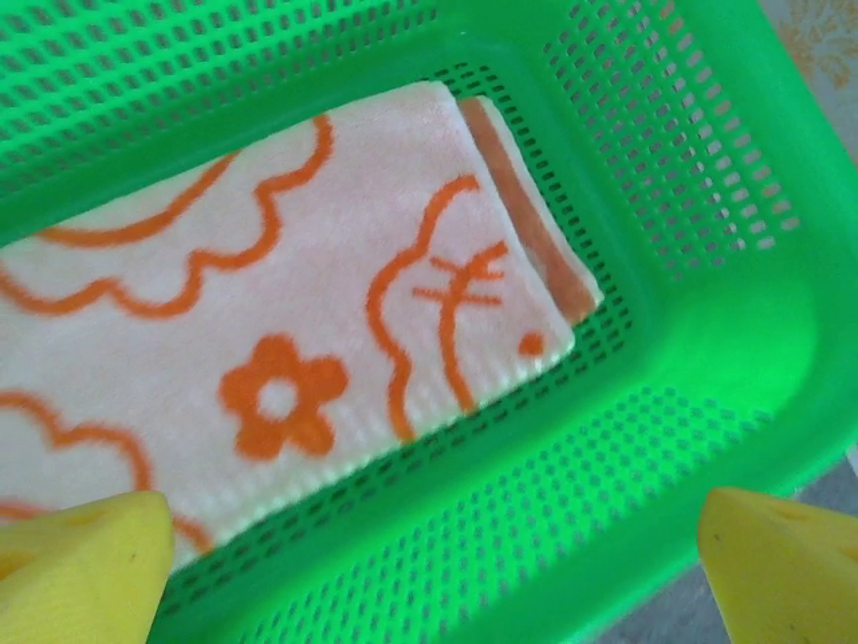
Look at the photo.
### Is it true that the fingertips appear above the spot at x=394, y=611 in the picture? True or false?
True

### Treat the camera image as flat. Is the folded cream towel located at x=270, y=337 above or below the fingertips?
Above

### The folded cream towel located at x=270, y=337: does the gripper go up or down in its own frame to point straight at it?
Down

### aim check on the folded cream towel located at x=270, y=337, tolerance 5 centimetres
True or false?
False

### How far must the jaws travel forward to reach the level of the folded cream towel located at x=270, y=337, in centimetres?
11.2 centimetres

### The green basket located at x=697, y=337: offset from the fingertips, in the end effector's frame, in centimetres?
Right by 11.9 centimetres, down by 3.9 centimetres, forward by 14.0 centimetres

